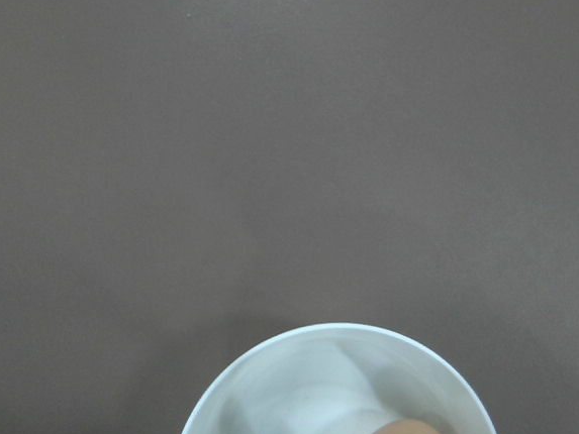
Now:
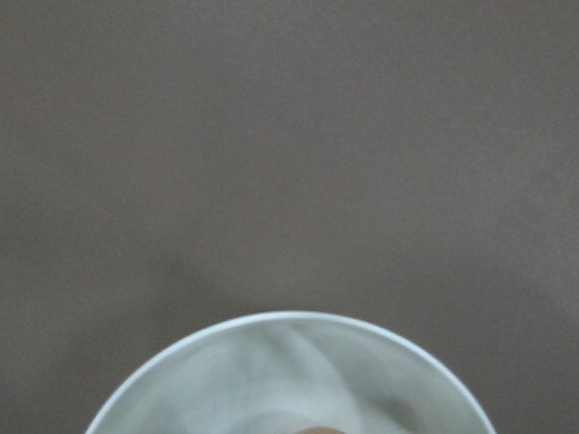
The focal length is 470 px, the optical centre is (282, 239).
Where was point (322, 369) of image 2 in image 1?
[362, 377]
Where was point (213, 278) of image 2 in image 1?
[278, 301]
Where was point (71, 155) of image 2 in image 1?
[174, 202]
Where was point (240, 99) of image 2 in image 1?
[305, 165]
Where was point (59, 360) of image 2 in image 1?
[152, 362]
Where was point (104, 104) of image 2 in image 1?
[202, 165]
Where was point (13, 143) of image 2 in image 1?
[131, 191]
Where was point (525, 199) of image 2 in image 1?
[521, 249]
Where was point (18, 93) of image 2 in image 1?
[138, 154]
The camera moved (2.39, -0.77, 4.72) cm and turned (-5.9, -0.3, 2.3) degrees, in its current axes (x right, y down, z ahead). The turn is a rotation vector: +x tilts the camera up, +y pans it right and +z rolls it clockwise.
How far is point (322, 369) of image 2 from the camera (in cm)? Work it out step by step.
Match in image 1: (362, 377)
Lens distortion: small
Corrected for the turn = (362, 377) rotated by (5.9, 0.3, -2.3) degrees = (367, 323)
Parallax in y = 323 - 369 = -46 px
Pixels from centre = 323 - 239 = 84 px
Depth = (focal length · move down - pixels from centre · move ahead) / parallax = (470 · (-0.77) - 84 · 4.72) / (-46) = (-361.9 - 396.48) / (-46) = -758.38 / (-46) = 16.5 cm
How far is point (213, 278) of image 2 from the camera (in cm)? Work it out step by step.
Match in image 1: (278, 301)
Lens distortion: small
Corrected for the turn = (278, 301) rotated by (5.9, 0.3, -2.3) degrees = (282, 252)
Parallax in x = 282 - 213 = 69 px
Pixels from centre = 282 - 282 = 0 px
Depth = (focal length · move right - pixels from centre · move ahead) / parallax = (470 · 2.39 - 0 · 4.72) / 69 = (1123.3 - 0) / 69 = 1123.3 / 69 = 16.3 cm
